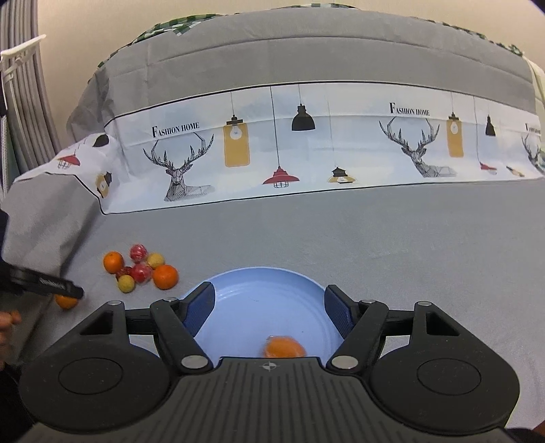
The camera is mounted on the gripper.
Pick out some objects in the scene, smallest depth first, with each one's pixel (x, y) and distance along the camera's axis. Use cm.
orange fruit: [276, 347], 21.5 cm
orange fruit: [65, 302], 29.3 cm
blue plate: [253, 305], 29.5 cm
yellow round fruit: [126, 284], 32.8 cm
orange fruit: [165, 276], 33.3 cm
red round fruit: [141, 273], 34.2 cm
red round fruit: [125, 270], 35.1 cm
orange fruit: [113, 261], 36.3 cm
yellow round fruit: [155, 259], 36.7 cm
red round fruit: [138, 253], 37.7 cm

